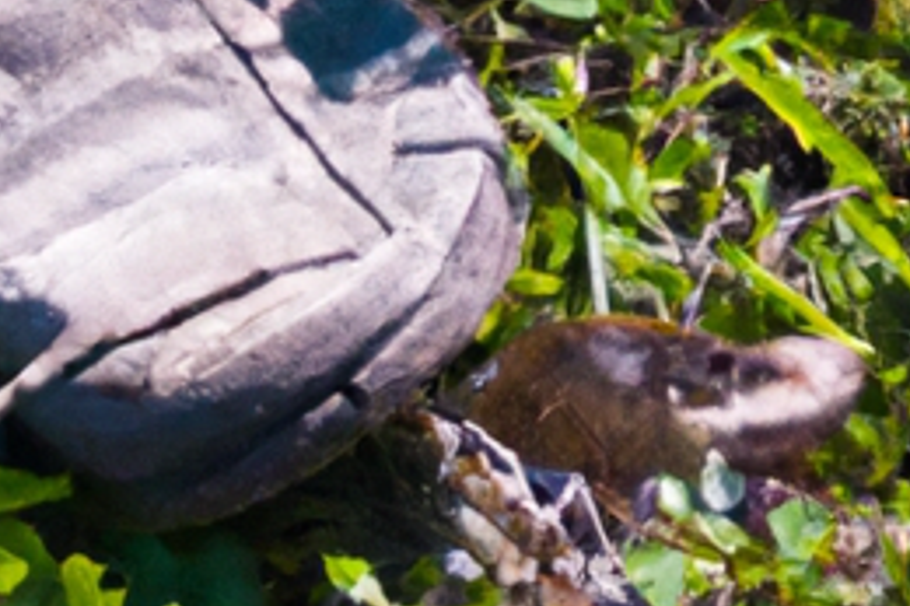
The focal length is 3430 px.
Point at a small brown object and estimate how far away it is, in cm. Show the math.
Location: (659, 401)
Endpoints: (456, 397), (855, 401)
Apparent span = √((855 - 456)² + (401 - 397)²) = 399 px
Actual span ≈ 8.1 cm
Distance from the camera = focal length · actual span / apparent span = 3430 · 8.1 / 399 = 69.6 cm
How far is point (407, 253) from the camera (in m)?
0.650
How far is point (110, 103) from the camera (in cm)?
68.8
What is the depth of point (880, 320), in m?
0.735
